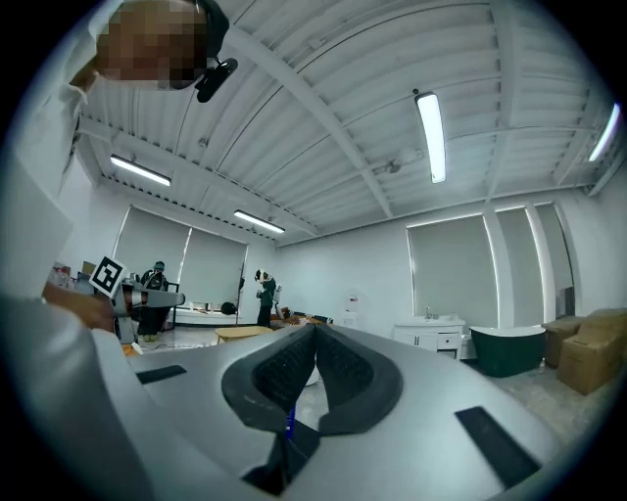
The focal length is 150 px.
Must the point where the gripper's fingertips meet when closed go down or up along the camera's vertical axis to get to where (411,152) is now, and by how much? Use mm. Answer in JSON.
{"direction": "up", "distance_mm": 1117}

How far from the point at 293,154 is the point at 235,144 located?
0.773 meters

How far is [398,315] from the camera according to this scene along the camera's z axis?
2.388 metres

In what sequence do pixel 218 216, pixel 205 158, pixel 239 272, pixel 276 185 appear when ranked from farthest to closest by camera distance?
pixel 239 272, pixel 218 216, pixel 276 185, pixel 205 158

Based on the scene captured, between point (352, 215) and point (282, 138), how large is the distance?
212.0cm

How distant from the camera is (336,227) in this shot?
11.447 ft

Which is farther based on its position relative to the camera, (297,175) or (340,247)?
(340,247)

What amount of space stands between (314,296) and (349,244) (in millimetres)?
1541

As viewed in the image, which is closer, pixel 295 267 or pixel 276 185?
pixel 276 185

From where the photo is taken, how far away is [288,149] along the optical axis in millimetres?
1654

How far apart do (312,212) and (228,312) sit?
3.479 m

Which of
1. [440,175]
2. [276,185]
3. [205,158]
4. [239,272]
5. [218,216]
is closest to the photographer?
[440,175]

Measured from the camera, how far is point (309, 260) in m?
4.049

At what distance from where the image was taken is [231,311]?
3637 millimetres

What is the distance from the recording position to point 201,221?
3271mm

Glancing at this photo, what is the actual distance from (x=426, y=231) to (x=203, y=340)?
191.80 inches

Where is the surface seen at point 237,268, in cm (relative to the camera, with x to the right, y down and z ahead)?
(-236.2, 52.7, 406.4)

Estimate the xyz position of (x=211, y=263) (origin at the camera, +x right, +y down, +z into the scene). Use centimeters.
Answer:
(-288.0, 34.9, 351.2)

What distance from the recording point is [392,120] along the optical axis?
3.823 feet

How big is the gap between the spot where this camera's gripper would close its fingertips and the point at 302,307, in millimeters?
3977

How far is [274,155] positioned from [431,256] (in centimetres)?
304.4

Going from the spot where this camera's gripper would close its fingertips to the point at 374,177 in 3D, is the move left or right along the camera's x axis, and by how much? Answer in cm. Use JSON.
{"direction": "right", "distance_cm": 84.7}

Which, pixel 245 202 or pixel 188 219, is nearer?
pixel 245 202

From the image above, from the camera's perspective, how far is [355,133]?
55.04 inches

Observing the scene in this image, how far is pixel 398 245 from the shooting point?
2728 mm

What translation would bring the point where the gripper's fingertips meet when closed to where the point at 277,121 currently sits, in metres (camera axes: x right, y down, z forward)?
(-0.426, -1.467, 1.182)

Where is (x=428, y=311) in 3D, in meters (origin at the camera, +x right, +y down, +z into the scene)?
(1.876, 1.028, 2.052)
